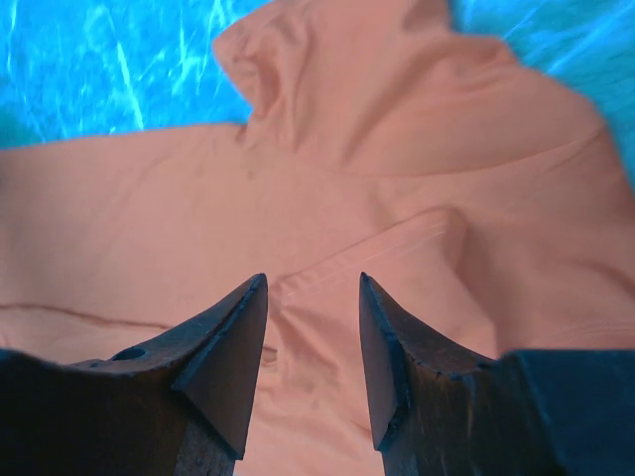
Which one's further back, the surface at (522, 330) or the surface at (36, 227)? The surface at (36, 227).
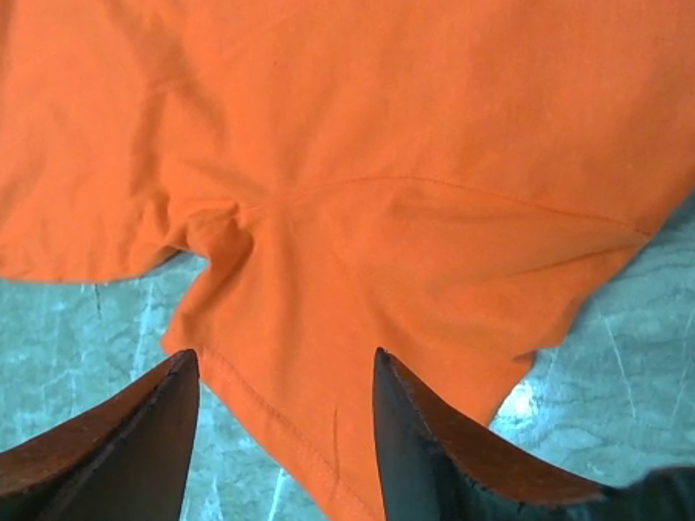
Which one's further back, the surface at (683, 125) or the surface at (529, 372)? The surface at (529, 372).
